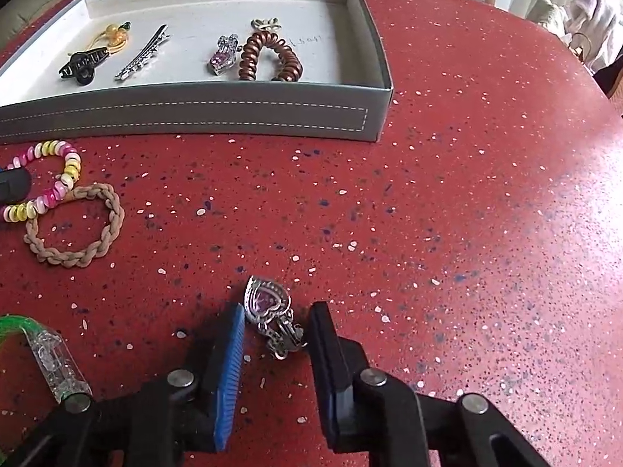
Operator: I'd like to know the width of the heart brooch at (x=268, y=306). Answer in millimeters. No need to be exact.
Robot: Close to 16 mm.
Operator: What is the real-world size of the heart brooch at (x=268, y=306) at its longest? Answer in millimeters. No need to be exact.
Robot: I'd put the heart brooch at (x=268, y=306) at 34 mm.
